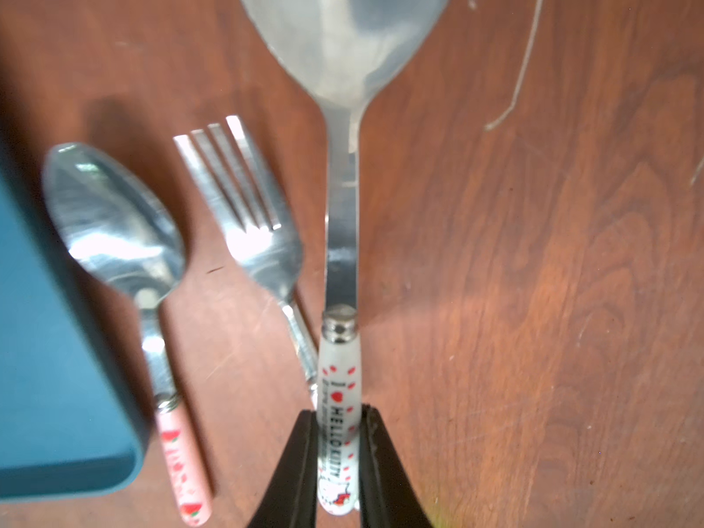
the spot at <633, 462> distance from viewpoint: 6.4 in
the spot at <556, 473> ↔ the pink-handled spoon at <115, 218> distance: 8.8 in
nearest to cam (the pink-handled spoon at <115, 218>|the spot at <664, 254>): the pink-handled spoon at <115, 218>
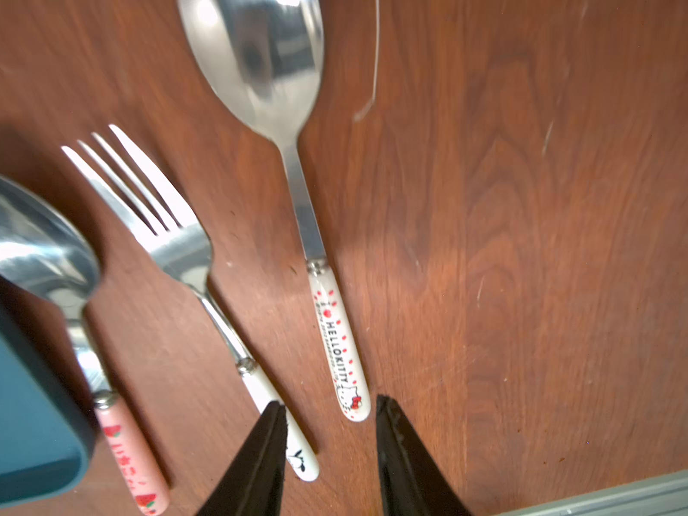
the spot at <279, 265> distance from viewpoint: 4.4 in
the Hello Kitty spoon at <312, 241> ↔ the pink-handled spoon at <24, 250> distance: 3.5 in
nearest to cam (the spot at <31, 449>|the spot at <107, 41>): the spot at <107, 41>
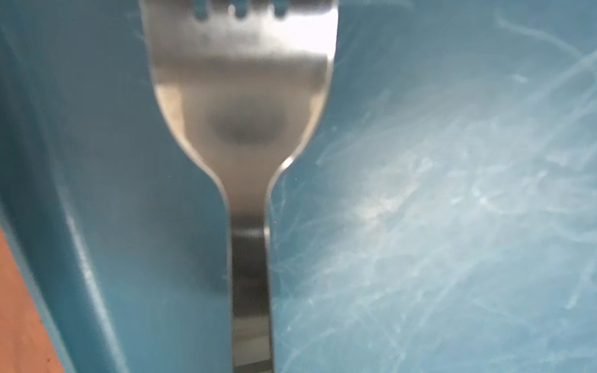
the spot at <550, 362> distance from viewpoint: 5.1 in
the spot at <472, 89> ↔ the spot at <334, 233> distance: 1.6 in
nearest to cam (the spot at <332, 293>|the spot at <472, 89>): the spot at <472, 89>
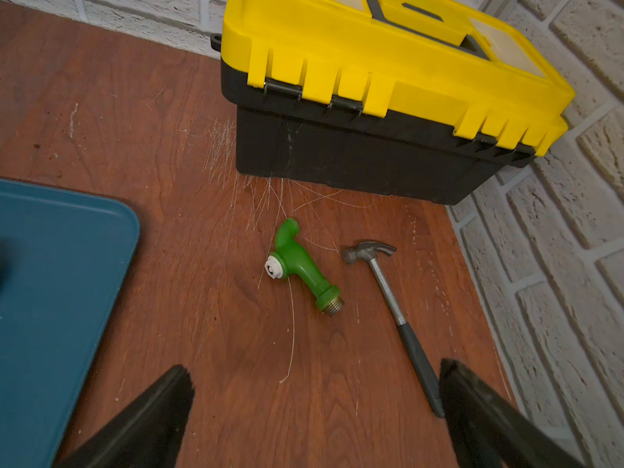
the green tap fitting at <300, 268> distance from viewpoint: 9.8 in
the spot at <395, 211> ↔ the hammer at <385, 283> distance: 4.5 in
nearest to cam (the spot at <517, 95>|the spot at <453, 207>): the spot at <517, 95>
